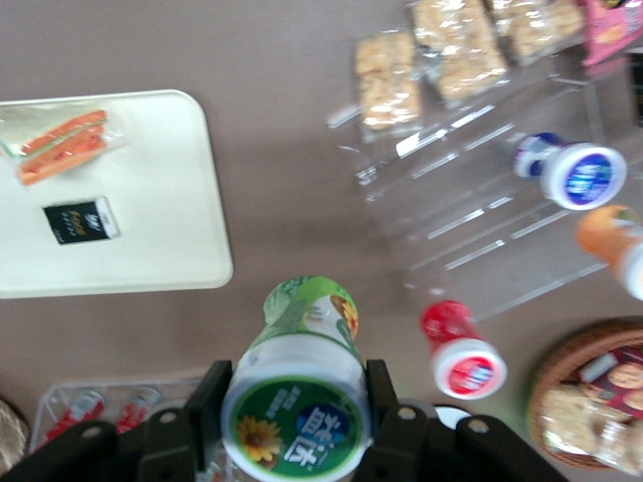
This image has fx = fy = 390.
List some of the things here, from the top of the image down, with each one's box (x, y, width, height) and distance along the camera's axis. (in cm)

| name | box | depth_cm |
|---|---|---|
| pink snack package | [582, 0, 61, 66] | 36.6 |
| clear plastic tray | [336, 57, 304, 262] | 50.6 |
| white tray | [0, 90, 233, 208] | 50.4 |
| wrapped sandwich | [0, 102, 122, 84] | 45.4 |
| small black packet | [43, 197, 77, 48] | 49.3 |
| orange and white bottle | [576, 205, 67, 94] | 31.9 |
| red and white bottle | [421, 300, 86, 100] | 32.5 |
| brown wicker basket | [527, 317, 116, 153] | 57.0 |
| clear plastic tray | [30, 378, 171, 74] | 64.8 |
| red and white bottle | [116, 387, 46, 47] | 63.9 |
| red and white bottle | [40, 391, 66, 55] | 63.1 |

